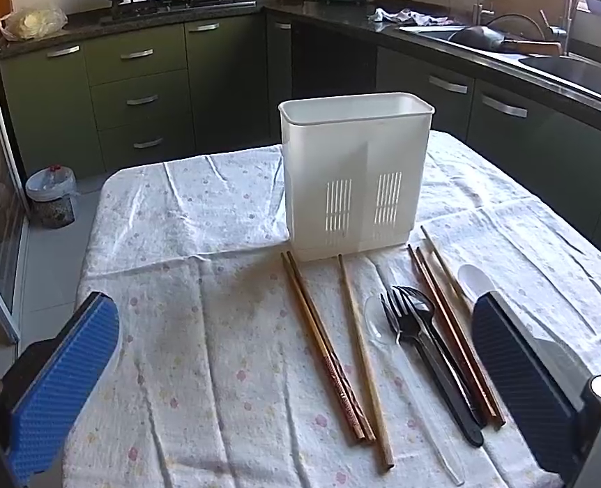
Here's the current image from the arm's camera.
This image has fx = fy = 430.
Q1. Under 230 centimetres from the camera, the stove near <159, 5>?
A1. yes

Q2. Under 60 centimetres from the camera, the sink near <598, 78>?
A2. no

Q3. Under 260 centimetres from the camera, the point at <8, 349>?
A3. yes

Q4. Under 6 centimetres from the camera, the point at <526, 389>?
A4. no

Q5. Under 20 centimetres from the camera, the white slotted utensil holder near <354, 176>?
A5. no

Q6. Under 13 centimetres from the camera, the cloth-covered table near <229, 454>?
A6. no

